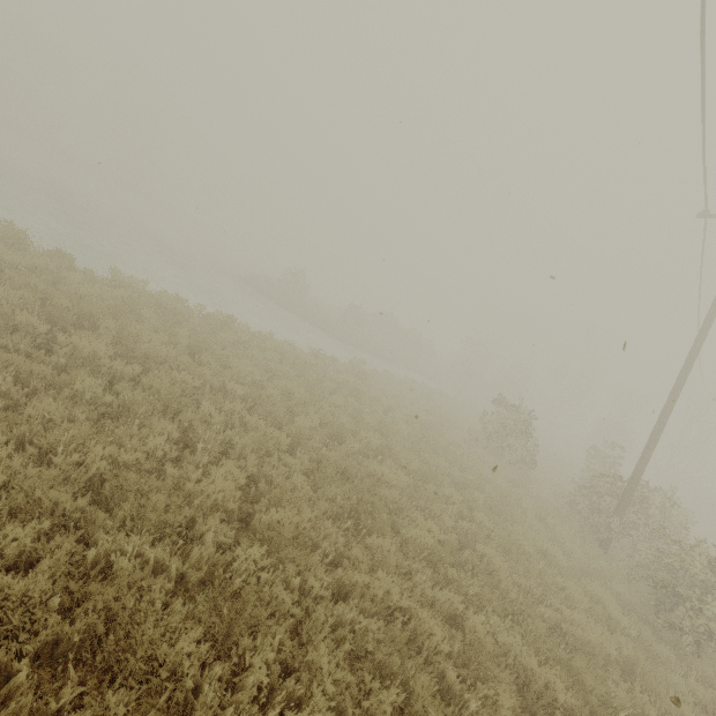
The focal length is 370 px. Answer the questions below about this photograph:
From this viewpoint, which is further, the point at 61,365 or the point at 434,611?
the point at 61,365

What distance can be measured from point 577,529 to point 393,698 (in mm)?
10914

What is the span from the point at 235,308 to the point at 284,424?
1231 cm

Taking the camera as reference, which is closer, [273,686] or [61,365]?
[273,686]

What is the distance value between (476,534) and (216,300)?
16075 millimetres

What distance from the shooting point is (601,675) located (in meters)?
6.14

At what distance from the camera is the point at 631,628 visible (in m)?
7.86

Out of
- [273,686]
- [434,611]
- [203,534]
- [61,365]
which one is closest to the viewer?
[273,686]

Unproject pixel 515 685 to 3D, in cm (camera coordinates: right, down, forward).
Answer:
(213, 443, 501)

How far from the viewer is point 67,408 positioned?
5349 millimetres

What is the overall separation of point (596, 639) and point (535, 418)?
10893 millimetres

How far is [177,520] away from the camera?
4.45 metres

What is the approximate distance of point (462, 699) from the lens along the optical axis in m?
4.49

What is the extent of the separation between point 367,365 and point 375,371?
123 inches

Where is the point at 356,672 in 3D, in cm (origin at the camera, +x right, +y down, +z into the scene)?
(-2, 356, 419)

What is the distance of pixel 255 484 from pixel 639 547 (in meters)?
11.3

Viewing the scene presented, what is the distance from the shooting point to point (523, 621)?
6.52 metres

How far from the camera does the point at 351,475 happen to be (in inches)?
322

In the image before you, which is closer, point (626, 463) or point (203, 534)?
point (203, 534)

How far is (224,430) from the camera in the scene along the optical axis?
737 centimetres

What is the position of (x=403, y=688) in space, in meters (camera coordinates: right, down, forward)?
(0.52, 3.79, 4.25)

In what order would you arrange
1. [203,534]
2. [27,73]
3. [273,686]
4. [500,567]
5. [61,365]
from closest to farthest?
[273,686] → [203,534] → [61,365] → [500,567] → [27,73]

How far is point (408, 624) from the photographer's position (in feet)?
16.9
